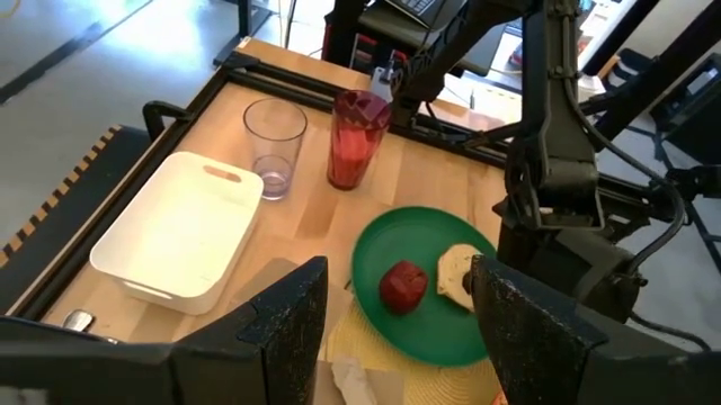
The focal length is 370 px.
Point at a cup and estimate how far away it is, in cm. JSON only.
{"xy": [362, 110], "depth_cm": 54.5}
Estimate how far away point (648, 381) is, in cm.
4.7
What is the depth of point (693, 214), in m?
2.485
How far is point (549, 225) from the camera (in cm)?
31.5
